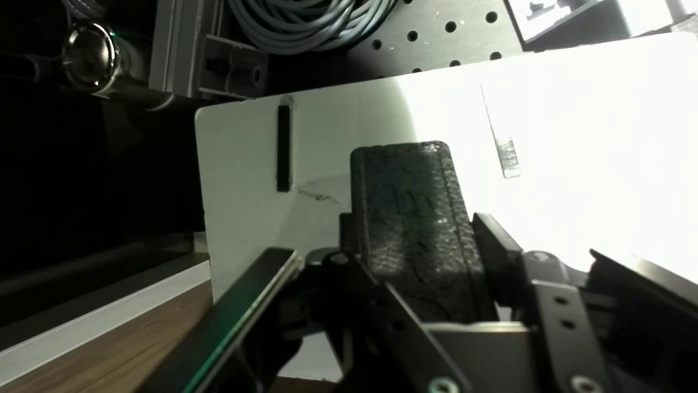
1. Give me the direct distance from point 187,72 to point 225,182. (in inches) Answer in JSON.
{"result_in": 3.6}
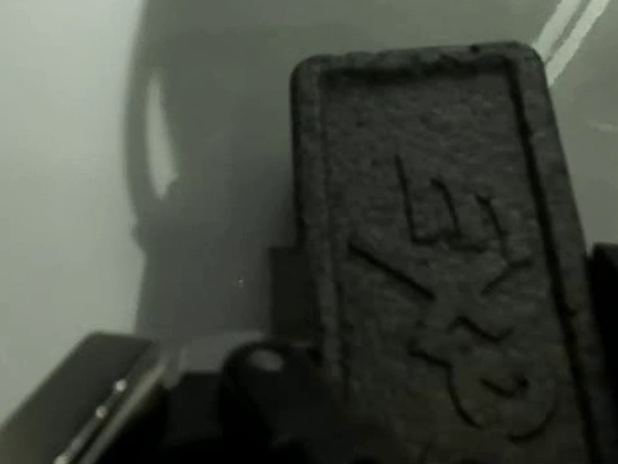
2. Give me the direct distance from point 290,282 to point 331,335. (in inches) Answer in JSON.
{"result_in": 0.4}
